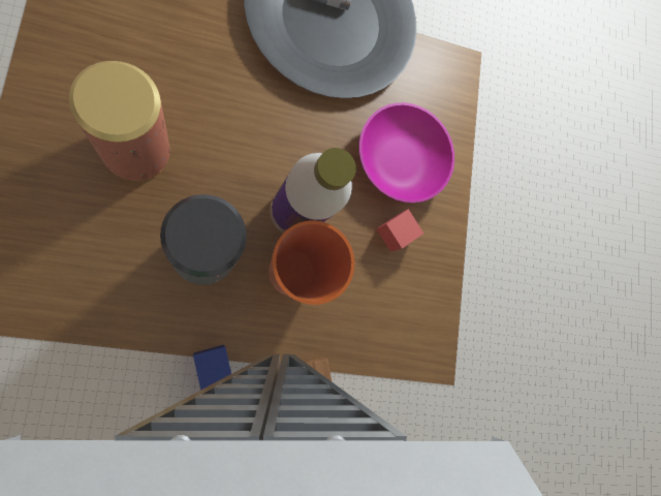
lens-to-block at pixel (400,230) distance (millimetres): 510
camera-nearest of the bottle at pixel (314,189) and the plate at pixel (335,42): bottle
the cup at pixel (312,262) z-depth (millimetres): 505
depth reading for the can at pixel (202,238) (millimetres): 367
